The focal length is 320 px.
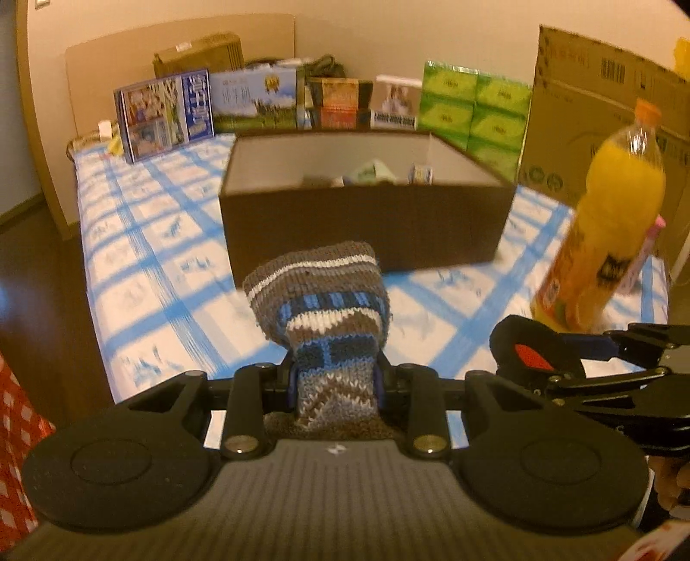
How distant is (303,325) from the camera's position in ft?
0.42

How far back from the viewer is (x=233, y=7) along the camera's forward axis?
1.25m

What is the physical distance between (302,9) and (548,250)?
1.93 metres

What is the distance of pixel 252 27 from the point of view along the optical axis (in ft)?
4.53

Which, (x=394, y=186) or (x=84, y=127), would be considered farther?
(x=84, y=127)

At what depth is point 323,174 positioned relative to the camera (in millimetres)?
532

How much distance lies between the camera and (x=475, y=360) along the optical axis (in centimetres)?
28.3

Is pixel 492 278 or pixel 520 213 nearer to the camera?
pixel 492 278

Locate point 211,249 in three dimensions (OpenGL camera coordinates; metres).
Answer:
(-0.168, 0.032, -0.410)

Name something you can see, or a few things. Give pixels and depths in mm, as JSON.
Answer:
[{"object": "blue-checked bed sheet", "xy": [151, 242], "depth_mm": 421}, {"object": "dark brown open box", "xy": [366, 224], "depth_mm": 329}]

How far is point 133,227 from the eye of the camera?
1.496 feet

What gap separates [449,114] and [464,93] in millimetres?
66

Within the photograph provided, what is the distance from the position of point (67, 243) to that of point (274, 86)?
4.685 ft

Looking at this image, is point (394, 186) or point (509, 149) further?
point (509, 149)

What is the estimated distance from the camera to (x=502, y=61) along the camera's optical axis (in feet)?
3.06

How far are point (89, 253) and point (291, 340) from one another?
1.590 ft

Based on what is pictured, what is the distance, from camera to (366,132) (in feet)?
1.65

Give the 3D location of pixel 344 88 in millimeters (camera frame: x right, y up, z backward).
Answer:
(22, 512, -789)
